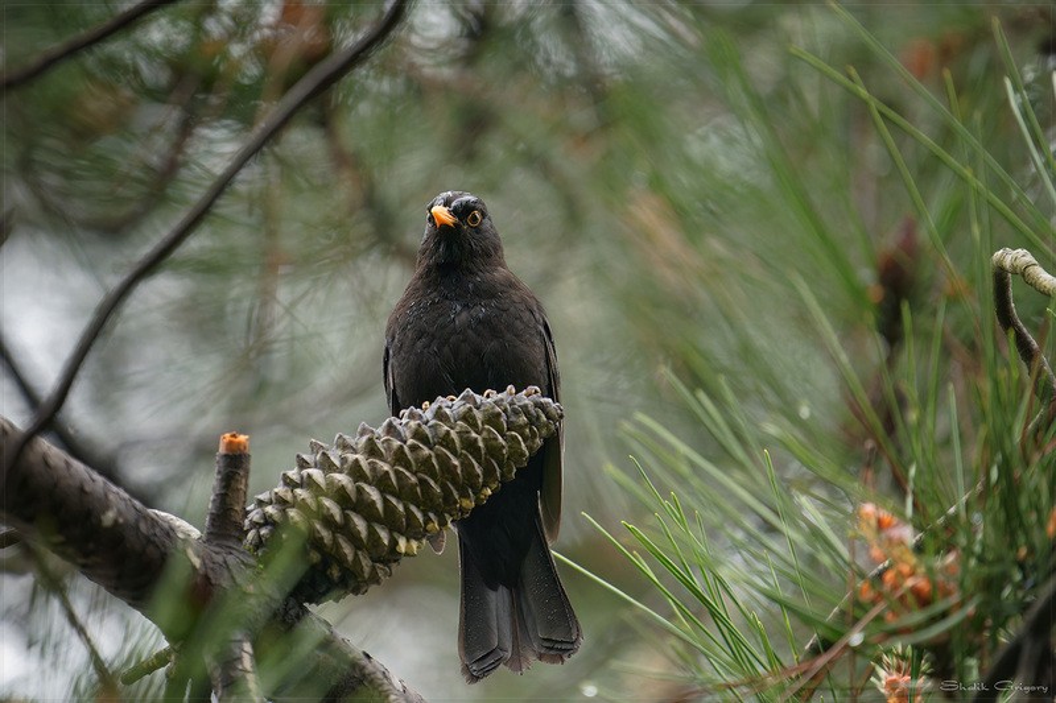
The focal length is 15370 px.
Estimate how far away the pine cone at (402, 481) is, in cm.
632.5
